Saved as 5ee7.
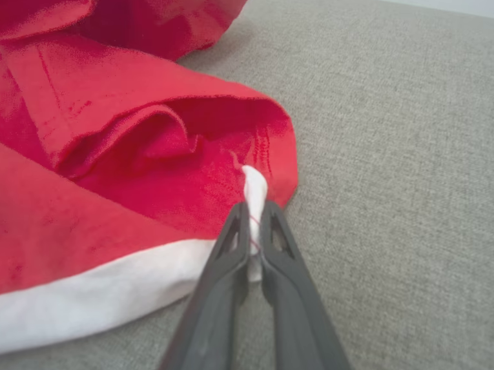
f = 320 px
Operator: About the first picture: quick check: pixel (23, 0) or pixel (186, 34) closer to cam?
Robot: pixel (23, 0)
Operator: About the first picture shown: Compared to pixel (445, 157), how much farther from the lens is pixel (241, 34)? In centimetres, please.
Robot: 8.6
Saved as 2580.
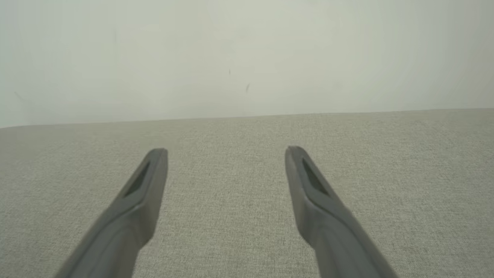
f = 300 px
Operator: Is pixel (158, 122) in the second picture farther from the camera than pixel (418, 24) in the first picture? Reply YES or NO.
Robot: YES
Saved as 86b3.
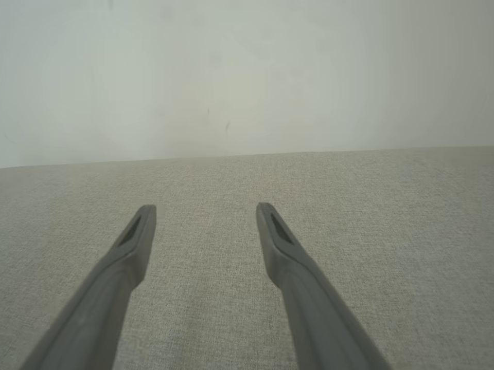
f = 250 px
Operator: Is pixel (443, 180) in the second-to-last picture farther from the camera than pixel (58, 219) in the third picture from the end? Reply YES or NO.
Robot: YES
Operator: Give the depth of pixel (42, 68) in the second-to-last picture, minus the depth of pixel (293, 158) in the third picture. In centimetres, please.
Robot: 32.2
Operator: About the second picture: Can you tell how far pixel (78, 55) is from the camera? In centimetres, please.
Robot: 64.9
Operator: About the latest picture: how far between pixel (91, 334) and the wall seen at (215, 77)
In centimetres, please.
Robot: 49.5
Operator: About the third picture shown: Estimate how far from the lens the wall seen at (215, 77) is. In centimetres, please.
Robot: 48.5
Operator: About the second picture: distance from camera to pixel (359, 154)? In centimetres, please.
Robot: 32.6
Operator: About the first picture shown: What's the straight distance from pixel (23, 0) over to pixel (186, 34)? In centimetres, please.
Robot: 7.3
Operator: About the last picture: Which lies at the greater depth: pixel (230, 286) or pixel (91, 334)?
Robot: pixel (230, 286)
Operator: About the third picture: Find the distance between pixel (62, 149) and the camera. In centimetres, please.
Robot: 58.7
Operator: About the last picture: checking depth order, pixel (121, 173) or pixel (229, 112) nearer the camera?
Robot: pixel (121, 173)
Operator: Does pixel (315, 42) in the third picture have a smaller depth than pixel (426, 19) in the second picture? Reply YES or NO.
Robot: YES
